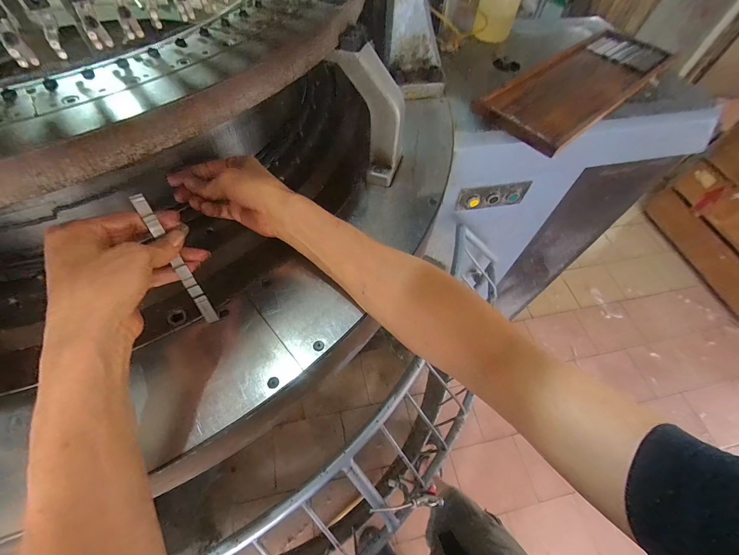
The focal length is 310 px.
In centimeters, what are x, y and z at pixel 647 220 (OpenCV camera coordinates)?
(182.5, -37.6, 204.6)

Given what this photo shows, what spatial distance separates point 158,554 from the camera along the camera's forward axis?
0.734 ft

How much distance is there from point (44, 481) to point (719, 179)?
2.591m

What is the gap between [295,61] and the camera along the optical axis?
0.954ft

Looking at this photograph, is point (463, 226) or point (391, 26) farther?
point (463, 226)

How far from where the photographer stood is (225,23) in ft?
0.986

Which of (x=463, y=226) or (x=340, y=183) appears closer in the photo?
(x=340, y=183)

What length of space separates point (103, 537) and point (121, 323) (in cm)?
13.2

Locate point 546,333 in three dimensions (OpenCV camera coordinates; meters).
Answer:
(0.949, 0.298, 1.672)

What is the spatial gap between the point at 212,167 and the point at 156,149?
12.9 centimetres

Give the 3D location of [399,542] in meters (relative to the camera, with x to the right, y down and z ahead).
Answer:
(0.115, 1.009, 1.189)

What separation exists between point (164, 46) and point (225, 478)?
147.0 centimetres

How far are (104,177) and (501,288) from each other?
1.137 metres

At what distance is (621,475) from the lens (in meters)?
0.208

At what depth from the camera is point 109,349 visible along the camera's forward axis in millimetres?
216

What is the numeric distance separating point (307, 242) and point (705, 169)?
2283mm

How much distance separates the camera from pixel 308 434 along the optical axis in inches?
53.02

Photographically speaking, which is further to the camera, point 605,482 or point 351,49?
point 351,49

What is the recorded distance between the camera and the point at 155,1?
25.6cm

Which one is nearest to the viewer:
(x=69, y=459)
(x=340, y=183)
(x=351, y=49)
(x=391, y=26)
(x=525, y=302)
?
(x=69, y=459)

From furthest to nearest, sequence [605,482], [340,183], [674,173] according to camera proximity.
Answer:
[674,173], [340,183], [605,482]

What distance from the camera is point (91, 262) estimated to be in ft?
0.707

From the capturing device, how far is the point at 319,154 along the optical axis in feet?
1.576
